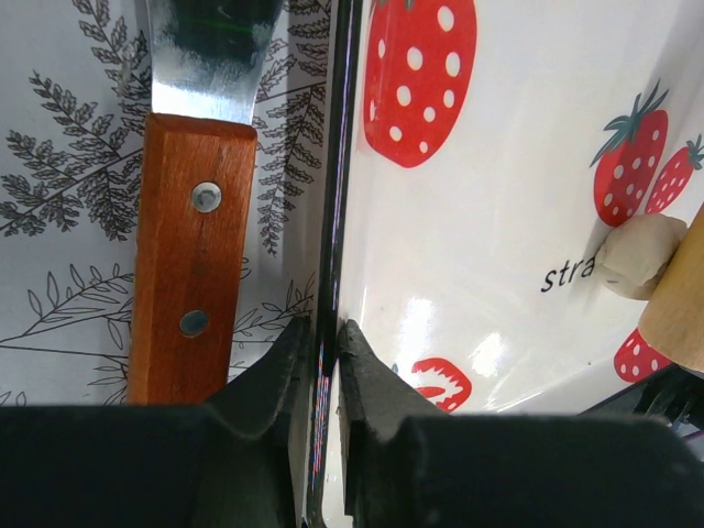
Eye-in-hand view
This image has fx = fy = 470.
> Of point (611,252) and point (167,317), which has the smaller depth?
Point (167,317) is nearer the lens.
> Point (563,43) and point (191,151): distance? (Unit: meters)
Estimated: 0.123 m.
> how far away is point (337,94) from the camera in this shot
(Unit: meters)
Approximately 0.115 m.
